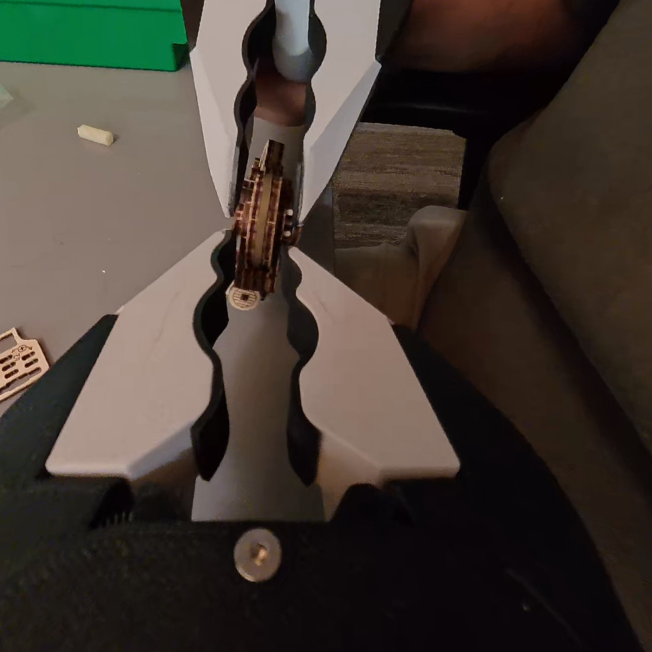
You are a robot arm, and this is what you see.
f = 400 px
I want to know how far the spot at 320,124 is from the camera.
It's 13.3 centimetres away.

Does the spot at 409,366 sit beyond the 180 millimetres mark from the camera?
No.

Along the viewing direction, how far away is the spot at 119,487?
Roughly 6.1 centimetres.

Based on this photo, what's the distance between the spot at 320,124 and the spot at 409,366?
Around 9.2 centimetres, point to point.

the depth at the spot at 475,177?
Maybe 36.4 centimetres.

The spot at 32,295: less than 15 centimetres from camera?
No.

